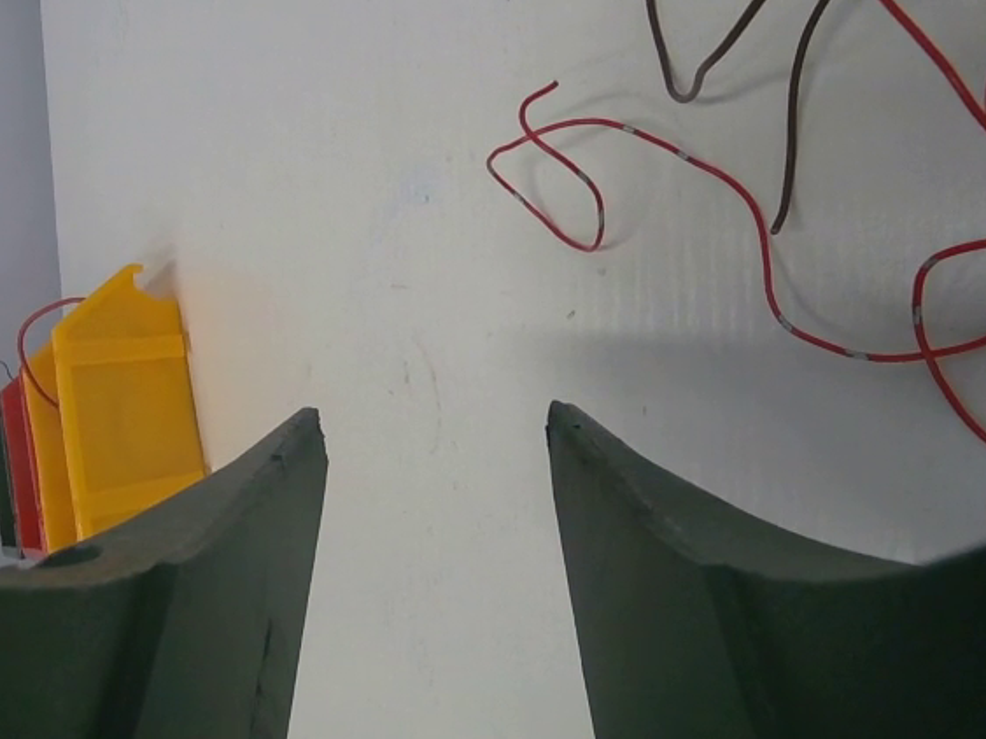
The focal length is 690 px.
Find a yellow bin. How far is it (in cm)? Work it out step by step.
Position in the image: (128, 408)
Endpoints: (60, 409), (190, 388)
Size in pixels = √((190 − 60)² + (409 − 388)²) = 132 px
Physical size ≈ 7.6 cm
Depth = focal length × physical size / size in pixels = 690 × 7.6 / 132 = 39.7 cm
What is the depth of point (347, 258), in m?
0.294
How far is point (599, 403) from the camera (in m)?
0.199
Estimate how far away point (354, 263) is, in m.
0.290
